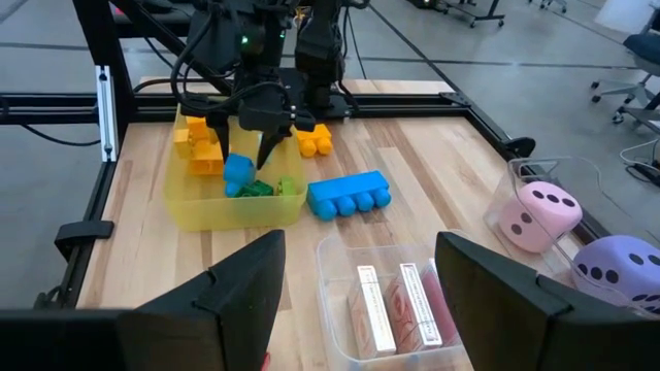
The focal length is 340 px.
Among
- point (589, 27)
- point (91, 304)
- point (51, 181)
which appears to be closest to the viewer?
point (91, 304)

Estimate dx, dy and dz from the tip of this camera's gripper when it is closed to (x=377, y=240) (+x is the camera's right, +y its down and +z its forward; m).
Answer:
(0.060, 0.061, 0.387)

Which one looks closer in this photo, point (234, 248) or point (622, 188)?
point (234, 248)

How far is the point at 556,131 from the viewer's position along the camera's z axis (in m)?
2.708

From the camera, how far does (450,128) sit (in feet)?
2.508

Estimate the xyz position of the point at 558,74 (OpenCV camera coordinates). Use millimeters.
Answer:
(2496, -1227, 3637)

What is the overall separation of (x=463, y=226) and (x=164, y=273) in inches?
17.39

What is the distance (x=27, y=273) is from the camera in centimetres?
123.4

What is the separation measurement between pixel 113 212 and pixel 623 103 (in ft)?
14.139

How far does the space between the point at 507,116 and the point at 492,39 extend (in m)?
2.027

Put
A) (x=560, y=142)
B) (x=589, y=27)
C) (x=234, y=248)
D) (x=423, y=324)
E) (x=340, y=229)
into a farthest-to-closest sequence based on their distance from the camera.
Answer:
(x=589, y=27) > (x=560, y=142) > (x=340, y=229) > (x=234, y=248) > (x=423, y=324)

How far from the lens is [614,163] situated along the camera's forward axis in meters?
2.473

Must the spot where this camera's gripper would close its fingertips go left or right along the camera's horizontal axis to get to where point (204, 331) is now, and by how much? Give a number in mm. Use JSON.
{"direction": "left", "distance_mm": 31}

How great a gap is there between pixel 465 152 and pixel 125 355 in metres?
0.738

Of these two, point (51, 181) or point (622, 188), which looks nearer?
point (51, 181)

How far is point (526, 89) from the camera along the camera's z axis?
127.75 inches

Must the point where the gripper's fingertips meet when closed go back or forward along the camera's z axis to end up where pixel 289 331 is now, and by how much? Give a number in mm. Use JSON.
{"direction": "forward", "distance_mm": 270}

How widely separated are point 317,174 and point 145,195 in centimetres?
26.6

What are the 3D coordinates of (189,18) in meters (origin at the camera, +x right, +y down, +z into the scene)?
(-0.365, -0.438, 0.864)

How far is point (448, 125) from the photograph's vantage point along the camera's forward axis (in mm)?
772

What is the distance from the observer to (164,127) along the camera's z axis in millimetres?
615

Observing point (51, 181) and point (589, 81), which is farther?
point (589, 81)

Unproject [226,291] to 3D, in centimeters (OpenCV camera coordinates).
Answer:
(-2.0, 2.0, 6.5)

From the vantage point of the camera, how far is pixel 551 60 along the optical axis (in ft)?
13.033

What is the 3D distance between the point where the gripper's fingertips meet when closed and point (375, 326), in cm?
24.6

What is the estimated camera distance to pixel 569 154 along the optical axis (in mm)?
2488

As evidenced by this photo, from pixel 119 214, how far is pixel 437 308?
429 millimetres
